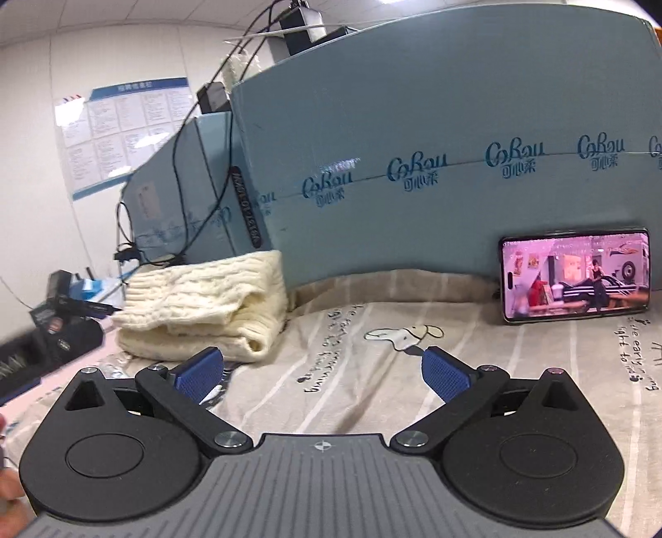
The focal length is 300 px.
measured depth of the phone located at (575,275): 20 cm
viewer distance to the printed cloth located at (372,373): 21 cm
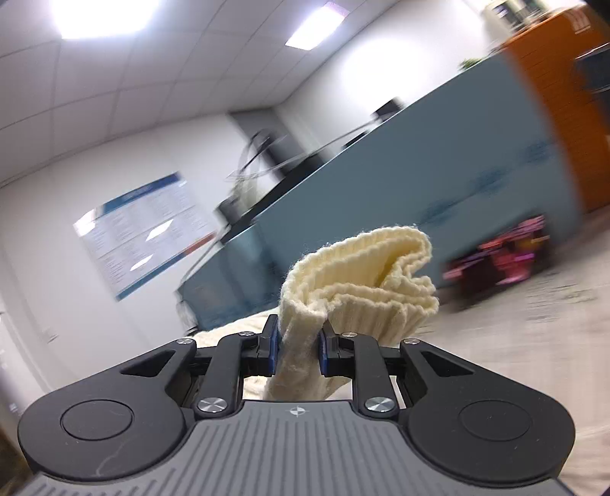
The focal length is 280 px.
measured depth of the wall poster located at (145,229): 224 cm
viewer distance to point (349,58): 326 cm
